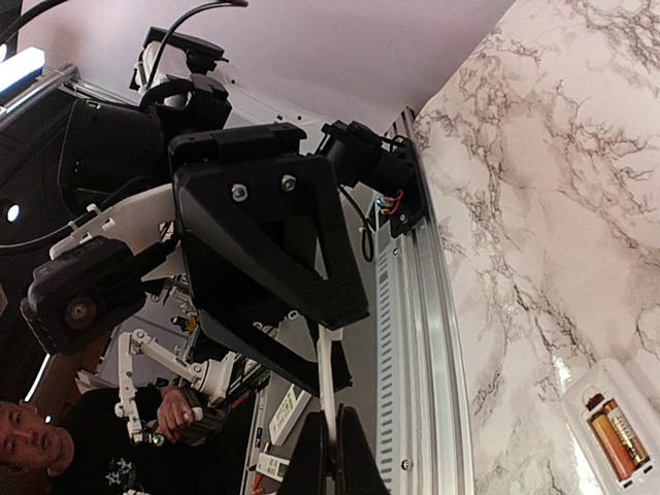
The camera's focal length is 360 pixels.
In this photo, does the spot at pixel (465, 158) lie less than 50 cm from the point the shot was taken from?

Yes

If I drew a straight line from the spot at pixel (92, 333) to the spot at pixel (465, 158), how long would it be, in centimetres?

42.8

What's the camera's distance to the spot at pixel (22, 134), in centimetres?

206.1

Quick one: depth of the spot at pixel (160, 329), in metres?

3.277

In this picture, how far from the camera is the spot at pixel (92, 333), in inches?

5.1

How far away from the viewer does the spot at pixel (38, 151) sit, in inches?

91.6

